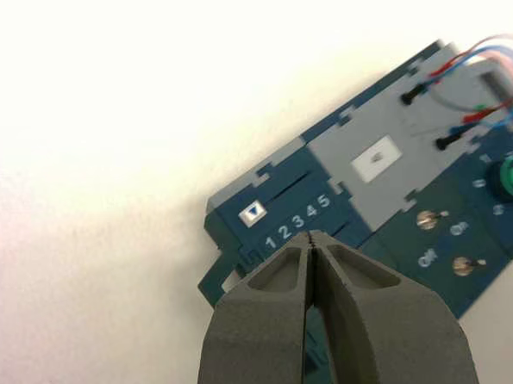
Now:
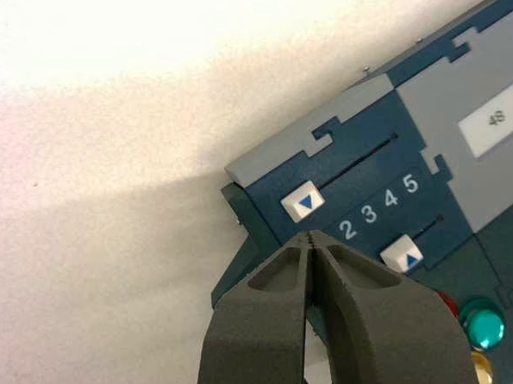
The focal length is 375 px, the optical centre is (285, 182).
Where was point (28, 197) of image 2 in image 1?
[66, 242]
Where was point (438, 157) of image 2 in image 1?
[340, 184]
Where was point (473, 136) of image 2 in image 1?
[362, 170]
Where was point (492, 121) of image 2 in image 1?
[374, 160]
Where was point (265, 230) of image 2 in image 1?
[230, 234]
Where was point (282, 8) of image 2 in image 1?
[239, 107]
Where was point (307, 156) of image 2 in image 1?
[254, 187]
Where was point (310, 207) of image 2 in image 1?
[258, 217]
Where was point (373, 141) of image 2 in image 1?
[296, 176]
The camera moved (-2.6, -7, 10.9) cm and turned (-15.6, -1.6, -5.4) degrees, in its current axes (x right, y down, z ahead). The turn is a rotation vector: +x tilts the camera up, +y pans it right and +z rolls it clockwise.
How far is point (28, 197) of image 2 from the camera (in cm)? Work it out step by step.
Match in image 1: (66, 242)
Lens distortion: small
With the camera's turn undone = (66, 242) rotated by (15.6, 1.6, 5.4) degrees = (80, 119)
Disparity in y = 119 - 197 = -78 px
Pixels from centre = 119 - 182 = -63 px
Depth = (focal length * move down - pixels from centre * move ahead) / disparity = (375 * (-7) - (-63) * 10.9) / (-78) = (-2625 - (-686.7)) / (-78) = -1938.3 / (-78) = 24.8 cm
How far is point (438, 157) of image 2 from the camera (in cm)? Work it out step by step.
Match in image 1: (340, 184)
Lens distortion: small
With the camera's turn undone = (340, 184) rotated by (15.6, 1.6, 5.4) degrees = (357, 85)
Disparity in x = 357 - 438 = -81 px
Pixels from centre = 357 - 285 = 72 px
Depth = (focal length * move right - pixels from centre * move ahead) / disparity = (375 * (-2.6) - 72 * 10.9) / (-81) = (-975 - 784.8) / (-81) = -1759.8 / (-81) = 21.7 cm
